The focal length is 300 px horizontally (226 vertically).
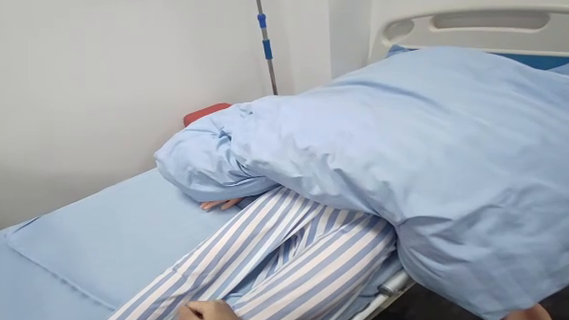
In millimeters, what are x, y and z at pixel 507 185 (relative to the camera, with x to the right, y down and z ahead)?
(310, 52, 442)

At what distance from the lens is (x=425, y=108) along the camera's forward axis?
54.8 cm

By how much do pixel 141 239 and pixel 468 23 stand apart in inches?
58.33

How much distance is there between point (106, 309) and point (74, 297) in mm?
104

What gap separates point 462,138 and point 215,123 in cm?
55.9

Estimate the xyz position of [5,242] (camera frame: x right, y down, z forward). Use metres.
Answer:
(-0.862, 0.332, 0.811)

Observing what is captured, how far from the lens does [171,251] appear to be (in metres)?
0.707

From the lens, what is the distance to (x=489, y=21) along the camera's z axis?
1.185 meters

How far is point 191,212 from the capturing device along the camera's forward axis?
85.5cm

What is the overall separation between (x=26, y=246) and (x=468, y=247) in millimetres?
1096

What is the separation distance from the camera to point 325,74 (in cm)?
158.9

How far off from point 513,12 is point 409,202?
3.693ft

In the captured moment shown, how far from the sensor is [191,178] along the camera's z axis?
0.756 m

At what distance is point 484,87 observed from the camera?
572 millimetres

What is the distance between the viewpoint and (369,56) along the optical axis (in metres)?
1.727

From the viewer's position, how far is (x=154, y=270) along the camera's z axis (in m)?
0.657

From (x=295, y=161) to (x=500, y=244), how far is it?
14.03 inches

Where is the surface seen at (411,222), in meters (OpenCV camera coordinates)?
(0.193, 0.129, 0.462)
